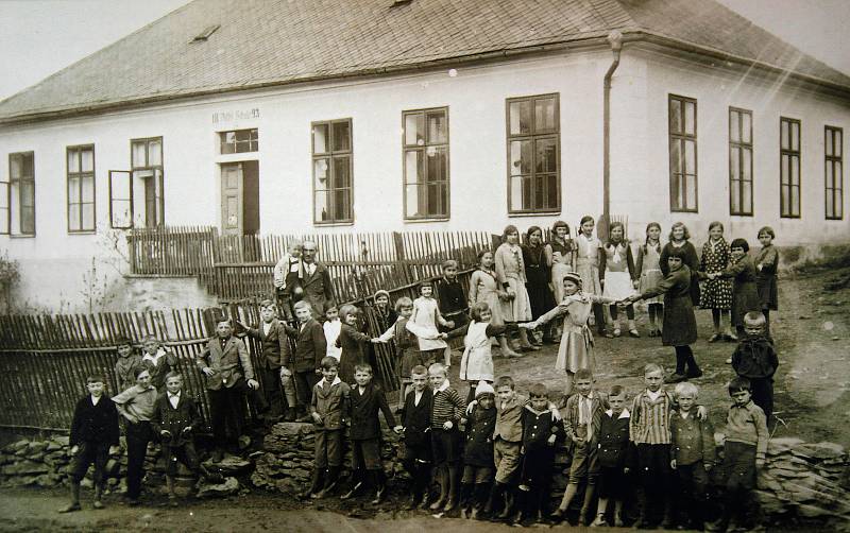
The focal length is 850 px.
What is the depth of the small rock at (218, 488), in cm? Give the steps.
Endpoints: (197, 496), (239, 484)
Real size ≈ 37.9 cm
Size in the image = √((239 - 197)² + (496 - 484)²) = 44 px
Distance = focal length · real size / size in the image = 850 · 37.9 / 44 = 732.2 cm
